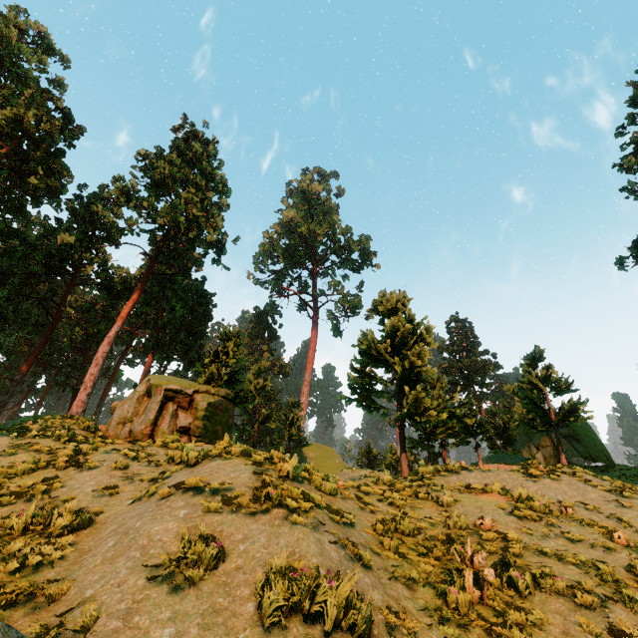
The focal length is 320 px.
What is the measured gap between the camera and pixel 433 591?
202 inches

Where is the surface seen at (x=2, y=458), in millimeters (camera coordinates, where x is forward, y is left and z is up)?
(8828, 8759, -3849)

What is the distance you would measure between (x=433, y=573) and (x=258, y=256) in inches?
2055

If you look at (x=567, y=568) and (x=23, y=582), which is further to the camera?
(x=567, y=568)

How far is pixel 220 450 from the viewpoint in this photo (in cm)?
857

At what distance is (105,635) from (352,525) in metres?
4.66

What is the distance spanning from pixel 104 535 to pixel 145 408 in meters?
7.38

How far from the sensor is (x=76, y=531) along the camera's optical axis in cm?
564

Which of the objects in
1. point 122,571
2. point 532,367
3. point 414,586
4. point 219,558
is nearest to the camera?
point 122,571

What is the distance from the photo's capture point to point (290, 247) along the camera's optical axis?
55844mm

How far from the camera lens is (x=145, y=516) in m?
5.33

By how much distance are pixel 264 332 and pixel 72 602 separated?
53332mm

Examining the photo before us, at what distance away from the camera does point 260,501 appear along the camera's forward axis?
229 inches

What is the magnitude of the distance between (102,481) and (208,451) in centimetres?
241

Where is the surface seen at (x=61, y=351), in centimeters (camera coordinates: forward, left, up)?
(4678, 3779, -475)

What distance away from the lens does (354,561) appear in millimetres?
5016

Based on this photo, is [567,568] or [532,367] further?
[532,367]

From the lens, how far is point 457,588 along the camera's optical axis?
16.2 ft

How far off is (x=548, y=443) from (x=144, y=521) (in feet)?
87.5

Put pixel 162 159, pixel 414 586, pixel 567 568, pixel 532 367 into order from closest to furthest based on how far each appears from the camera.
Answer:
pixel 414 586, pixel 567 568, pixel 532 367, pixel 162 159

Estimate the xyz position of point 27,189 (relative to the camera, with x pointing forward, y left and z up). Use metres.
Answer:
(27.94, 25.54, 11.31)

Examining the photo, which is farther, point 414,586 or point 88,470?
point 88,470

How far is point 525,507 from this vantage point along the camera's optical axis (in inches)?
340
